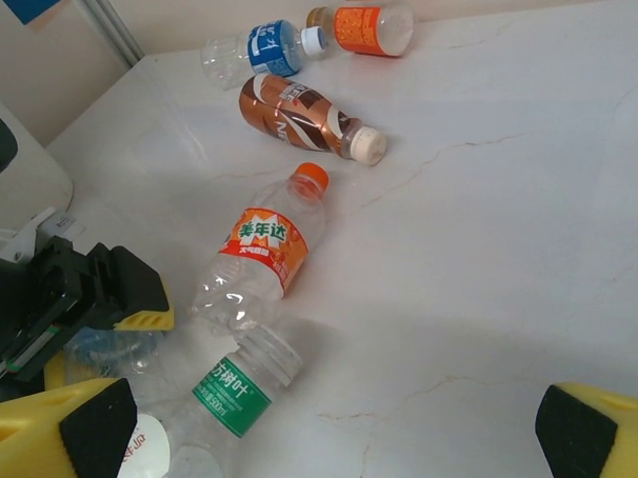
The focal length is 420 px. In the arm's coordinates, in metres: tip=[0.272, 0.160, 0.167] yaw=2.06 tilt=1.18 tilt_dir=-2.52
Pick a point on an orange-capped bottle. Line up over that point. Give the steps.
Orange-capped bottle: at (263, 247)
Where the gripper would land: below the image
Error right in the image ≈ -0.081 m
Error up in the image ≈ 0.147 m
Image right, in the arm's axes = (cos(yaw), sin(yaw)) = (cos(2.06), sin(2.06)) = (-0.470, 0.883)
Image up, in the arm's axes = (-sin(yaw), cos(yaw)) = (-0.883, -0.470)
Move = error right × image right + error up × image up = -0.081 × (-0.470, 0.883) + 0.147 × (-0.883, -0.470) = (-0.092, -0.141) m
Goal = tip + move = (0.272, 0.160) + (-0.092, -0.141) = (0.180, 0.019) m
Distance to move = √((-0.092)² + (-0.141)²) = 0.168 m
Lined up to begin with (within 0.02 m)? 0.168 ≥ 0.02, so no
